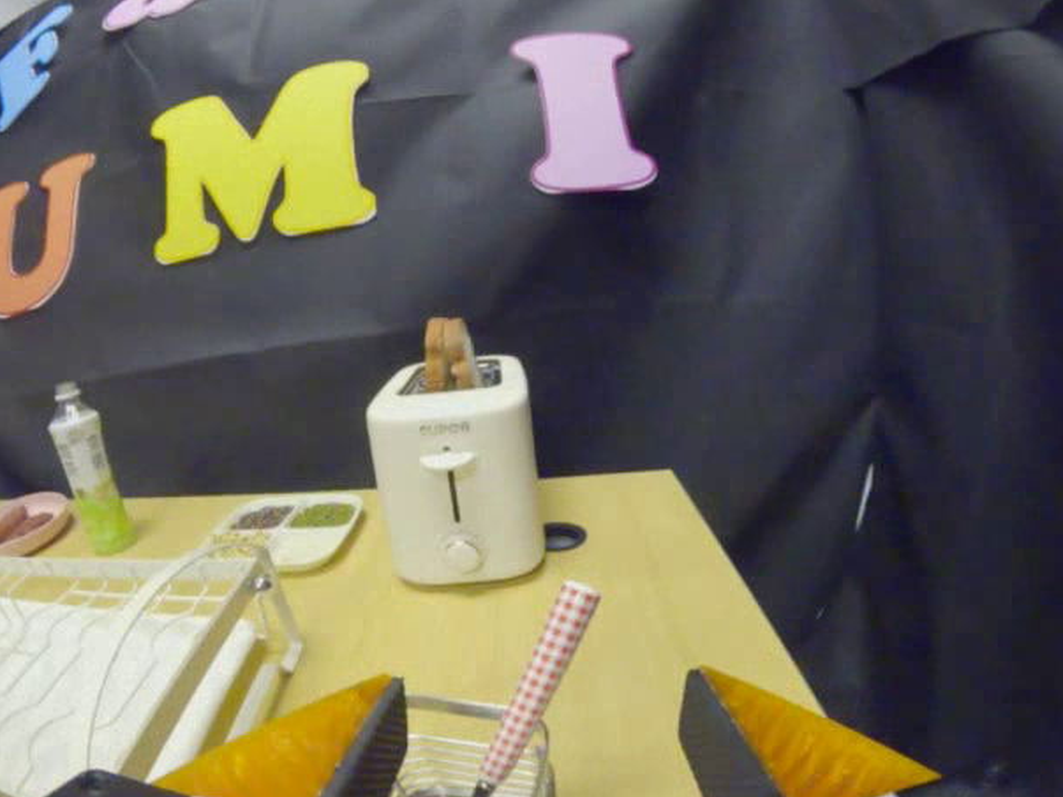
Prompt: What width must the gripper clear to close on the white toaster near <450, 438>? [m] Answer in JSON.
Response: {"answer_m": 0.113}

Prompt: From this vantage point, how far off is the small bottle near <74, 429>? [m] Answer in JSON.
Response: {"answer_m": 0.424}

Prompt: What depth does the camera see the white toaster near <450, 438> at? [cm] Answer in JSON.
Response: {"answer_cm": 37.7}

